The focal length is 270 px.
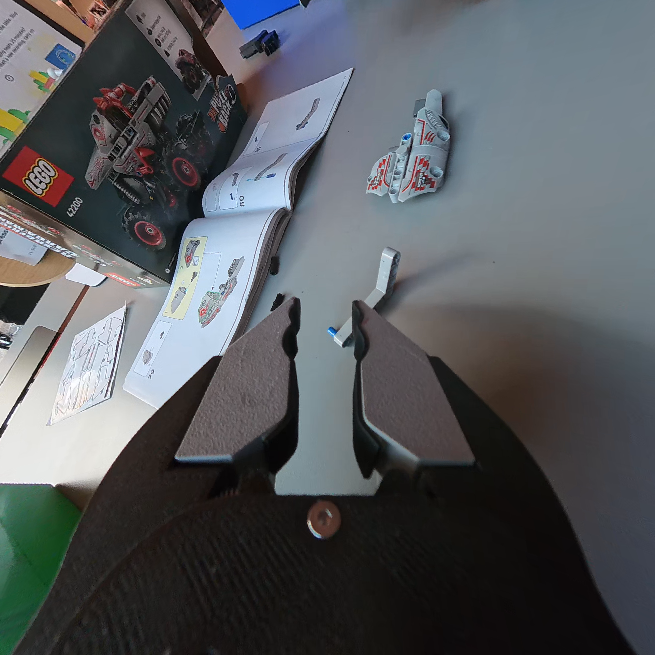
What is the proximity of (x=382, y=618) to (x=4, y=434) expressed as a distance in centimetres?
52.8

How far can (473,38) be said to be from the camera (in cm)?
22.7

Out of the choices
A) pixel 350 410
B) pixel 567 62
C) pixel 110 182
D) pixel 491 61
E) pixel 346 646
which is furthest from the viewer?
pixel 110 182

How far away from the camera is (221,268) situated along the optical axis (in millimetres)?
248

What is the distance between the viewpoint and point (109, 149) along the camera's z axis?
0.788 ft

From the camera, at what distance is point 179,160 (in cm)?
29.5

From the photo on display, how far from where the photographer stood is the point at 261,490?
2.26 inches

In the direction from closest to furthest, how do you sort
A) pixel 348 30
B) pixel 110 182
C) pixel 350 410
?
pixel 350 410 < pixel 110 182 < pixel 348 30

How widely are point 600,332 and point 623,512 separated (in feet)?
0.225

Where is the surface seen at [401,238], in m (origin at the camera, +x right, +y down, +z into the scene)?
(0.050, -0.060, 0.185)

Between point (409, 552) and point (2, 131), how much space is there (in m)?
0.497

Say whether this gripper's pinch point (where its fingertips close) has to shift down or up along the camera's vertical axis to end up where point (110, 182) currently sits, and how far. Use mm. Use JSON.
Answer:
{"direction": "up", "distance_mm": 113}

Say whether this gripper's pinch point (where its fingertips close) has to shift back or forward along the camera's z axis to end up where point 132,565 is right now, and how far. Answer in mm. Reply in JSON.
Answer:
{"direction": "back", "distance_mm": 108}

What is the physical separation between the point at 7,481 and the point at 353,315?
1.435ft

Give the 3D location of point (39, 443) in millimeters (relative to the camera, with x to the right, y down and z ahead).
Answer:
(-315, 127, 300)

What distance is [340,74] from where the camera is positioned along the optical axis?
30.3 cm

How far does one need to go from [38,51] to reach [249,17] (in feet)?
1.217

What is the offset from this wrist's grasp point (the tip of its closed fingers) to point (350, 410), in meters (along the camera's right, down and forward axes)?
(0.014, 0.062, 0.005)

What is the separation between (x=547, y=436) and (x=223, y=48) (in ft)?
2.683

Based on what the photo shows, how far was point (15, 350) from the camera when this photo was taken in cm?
44.9

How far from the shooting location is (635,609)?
0.089 m

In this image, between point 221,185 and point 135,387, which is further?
point 221,185

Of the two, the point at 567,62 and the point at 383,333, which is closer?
the point at 383,333

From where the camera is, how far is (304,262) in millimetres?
220

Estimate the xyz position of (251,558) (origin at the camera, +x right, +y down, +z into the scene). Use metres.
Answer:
(-0.012, 0.038, 0.045)

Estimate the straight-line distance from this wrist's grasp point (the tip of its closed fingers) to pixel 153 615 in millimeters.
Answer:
128
